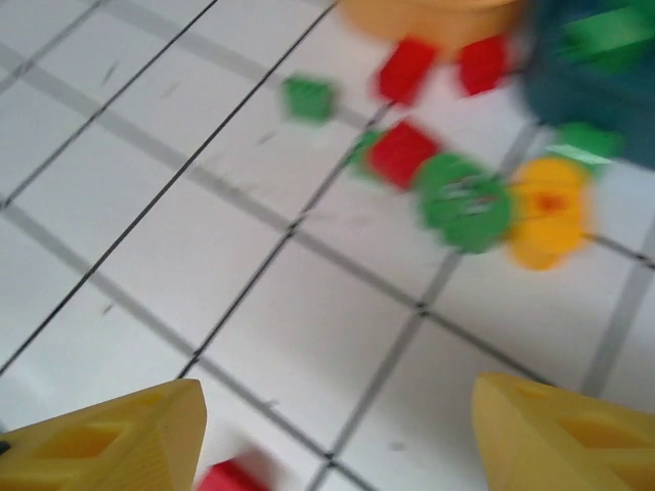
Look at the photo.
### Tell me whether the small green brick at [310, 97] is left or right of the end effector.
Left, judging by the image.

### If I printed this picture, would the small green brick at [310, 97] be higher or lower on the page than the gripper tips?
The small green brick at [310, 97] is higher in the picture.

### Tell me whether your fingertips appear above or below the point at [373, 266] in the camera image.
The fingertips appear below the point at [373, 266] in the camera image.

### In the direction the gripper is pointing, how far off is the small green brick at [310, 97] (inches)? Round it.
About 9 inches along the axis.

